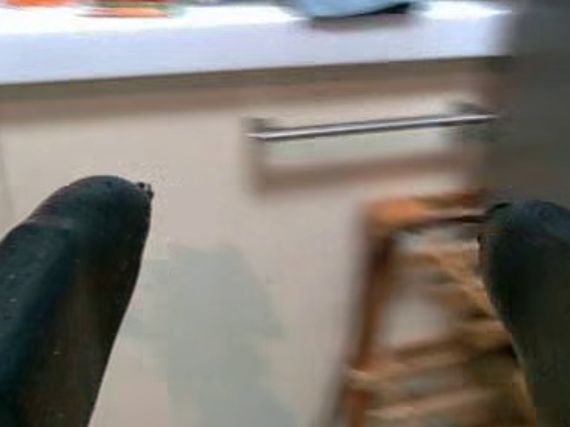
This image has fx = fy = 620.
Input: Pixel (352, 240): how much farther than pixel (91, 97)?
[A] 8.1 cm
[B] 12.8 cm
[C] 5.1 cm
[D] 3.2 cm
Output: B
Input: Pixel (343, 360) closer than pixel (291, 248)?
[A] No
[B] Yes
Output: A
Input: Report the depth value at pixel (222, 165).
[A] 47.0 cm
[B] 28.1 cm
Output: A
